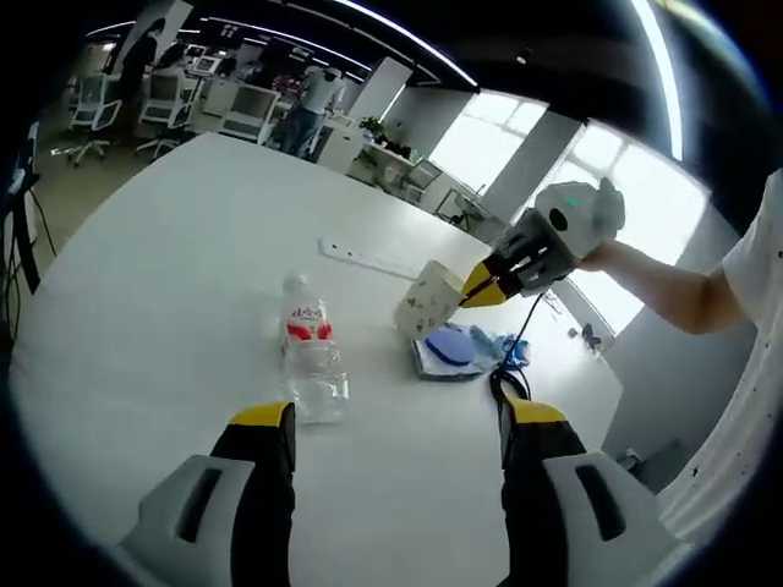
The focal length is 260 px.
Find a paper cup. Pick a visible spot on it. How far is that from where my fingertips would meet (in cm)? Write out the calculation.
Where the fingertips would meet: at (393, 390), depth ≈ 12.4 cm
Paper cup: at (431, 302), depth ≈ 27.7 cm
Ahead = object depth − fingertip depth = 27.7 − 12.4 = 15.3 cm
Right of the fingertips ≈ 3.8 cm
Down from the fingertips ≈ -3.8 cm
Total distance = √(ahead² + right² + down²) = √(15.3² + 3.8² + (-3.8)²) = 16.2 cm
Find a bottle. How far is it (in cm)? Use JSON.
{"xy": [316, 378], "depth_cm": 21.2}
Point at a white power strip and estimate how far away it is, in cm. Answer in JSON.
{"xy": [330, 247], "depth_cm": 47.4}
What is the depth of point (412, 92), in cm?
505.4
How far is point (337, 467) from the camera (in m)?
0.192
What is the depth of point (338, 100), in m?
2.030
